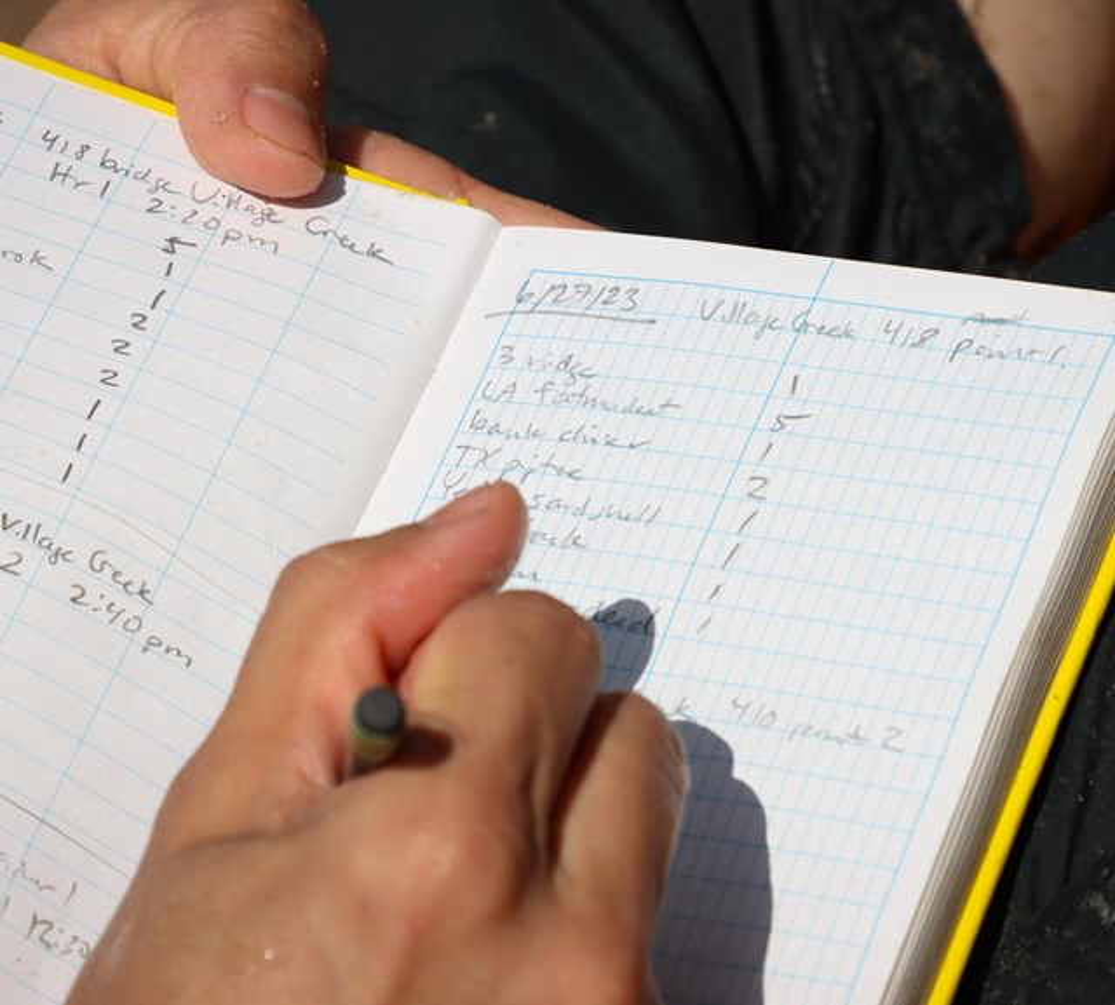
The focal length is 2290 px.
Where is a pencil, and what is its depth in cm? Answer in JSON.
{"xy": [375, 728], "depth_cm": 34.9}
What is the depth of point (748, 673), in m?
0.466
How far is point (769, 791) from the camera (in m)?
0.454
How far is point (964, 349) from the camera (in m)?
0.489
